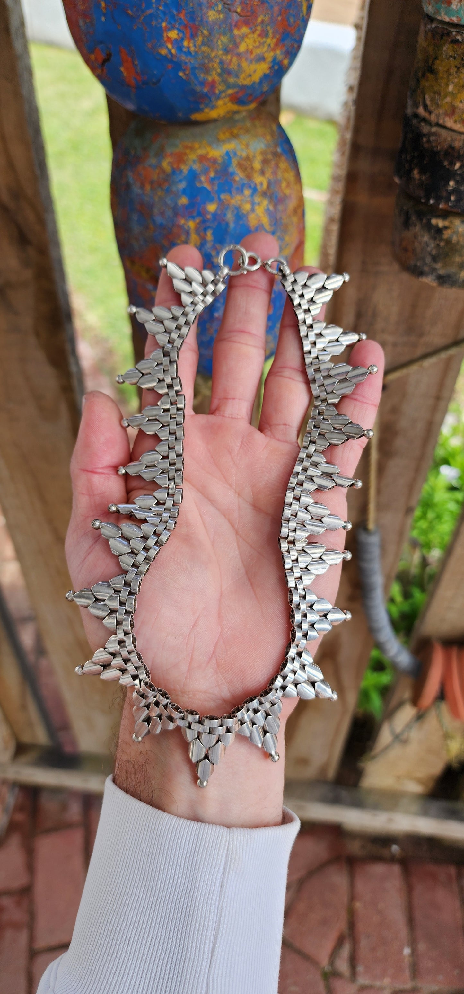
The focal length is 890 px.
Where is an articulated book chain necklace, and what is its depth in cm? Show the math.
Pixel: (170, 500)
Endpoints: (198, 782), (257, 257)
Span in pixels = √((257 - 198)² + (782 - 257)²) = 528 px
Physical span ≈ 19.0 cm
Distance = focal length × physical span / span in pixels = 890 × 19.0 / 528 = 32.0 cm
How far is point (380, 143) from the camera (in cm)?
31.6
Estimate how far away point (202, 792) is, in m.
0.32
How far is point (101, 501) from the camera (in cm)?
32.5
